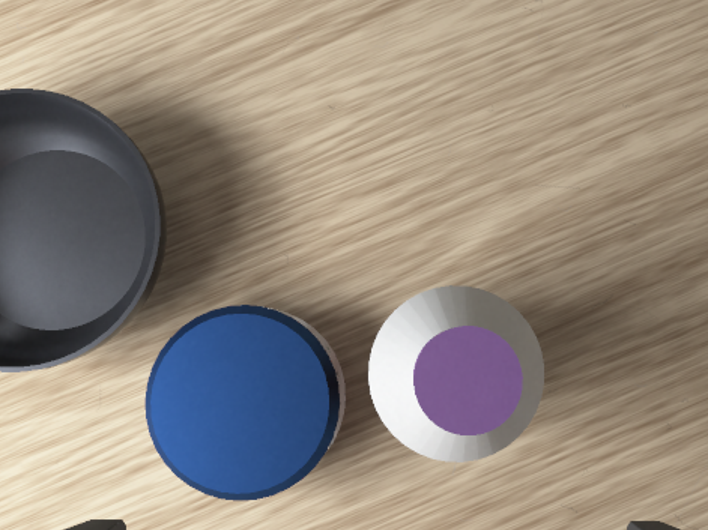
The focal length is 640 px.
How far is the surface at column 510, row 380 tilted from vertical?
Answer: 90°
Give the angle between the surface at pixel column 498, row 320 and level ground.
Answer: 58°
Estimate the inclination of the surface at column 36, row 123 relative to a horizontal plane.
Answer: 51°
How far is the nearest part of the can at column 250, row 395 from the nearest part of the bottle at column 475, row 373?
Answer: 1.7 centimeters
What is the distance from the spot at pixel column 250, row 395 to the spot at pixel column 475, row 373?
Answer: 13.3 centimeters
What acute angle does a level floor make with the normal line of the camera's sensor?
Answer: 82°
